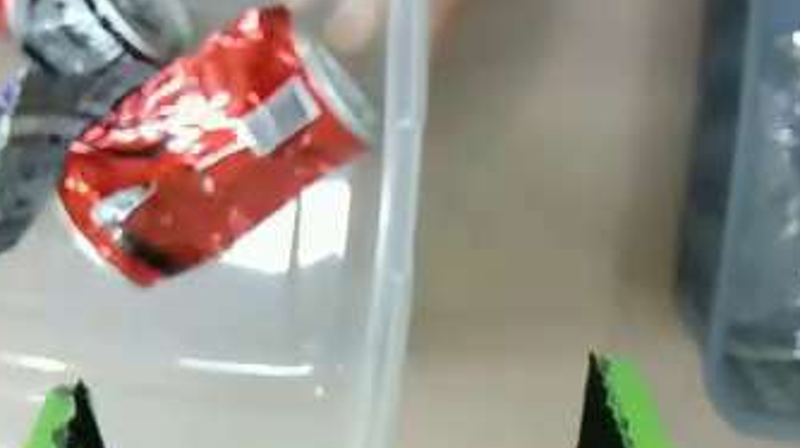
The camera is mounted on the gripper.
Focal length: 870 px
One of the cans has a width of 2.2 in.
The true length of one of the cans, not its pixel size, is 3.7 in.
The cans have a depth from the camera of 10.0 in.
